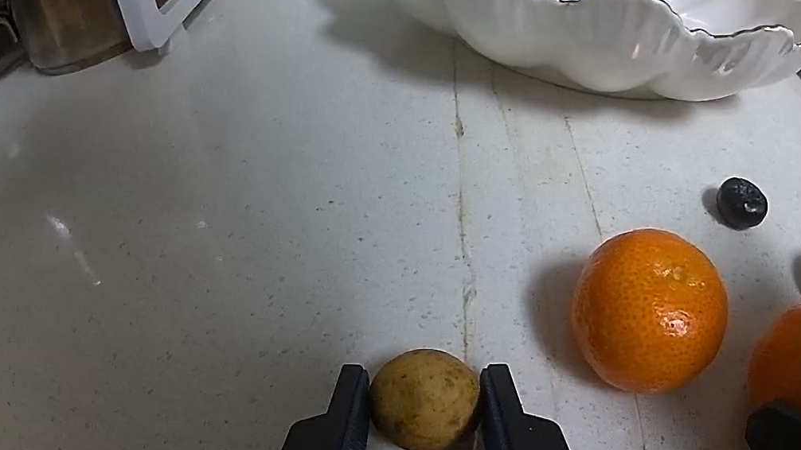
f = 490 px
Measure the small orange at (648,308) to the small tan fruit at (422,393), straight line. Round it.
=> about 6 centimeters
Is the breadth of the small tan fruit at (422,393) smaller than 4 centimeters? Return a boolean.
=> true
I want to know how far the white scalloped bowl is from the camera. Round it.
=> about 16 centimeters
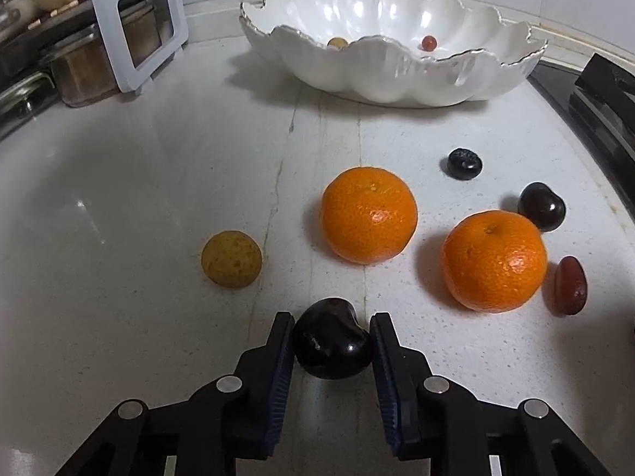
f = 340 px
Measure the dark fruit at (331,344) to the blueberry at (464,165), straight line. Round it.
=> about 14 centimeters
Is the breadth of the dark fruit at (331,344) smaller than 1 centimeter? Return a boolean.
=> false
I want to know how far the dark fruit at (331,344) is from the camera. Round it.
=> about 10 centimeters
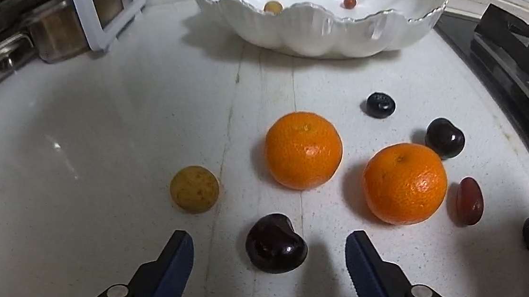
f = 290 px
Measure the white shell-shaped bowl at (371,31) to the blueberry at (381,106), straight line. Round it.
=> about 6 centimeters
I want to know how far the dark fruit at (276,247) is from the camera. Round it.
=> about 13 centimeters
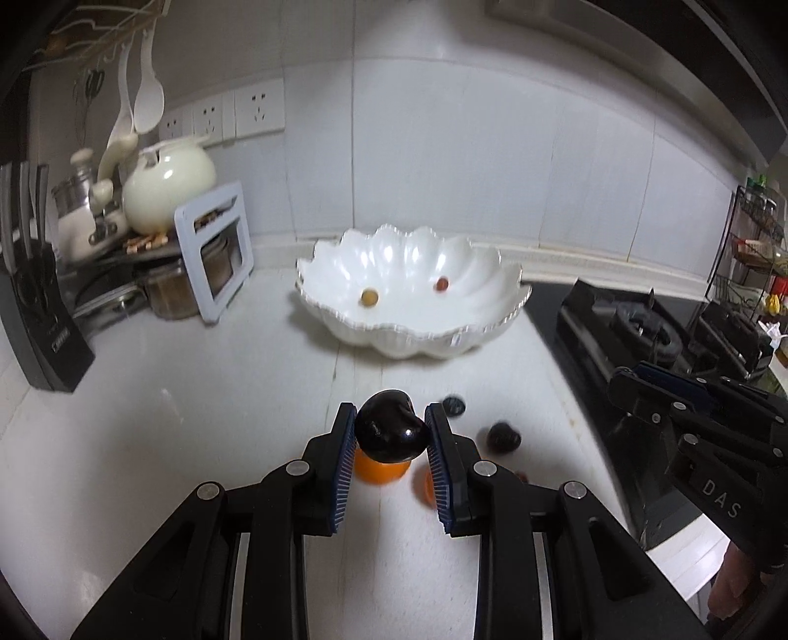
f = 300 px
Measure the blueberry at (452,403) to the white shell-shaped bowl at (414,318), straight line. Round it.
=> about 14 centimeters
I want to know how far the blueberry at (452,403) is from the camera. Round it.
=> about 26 centimeters
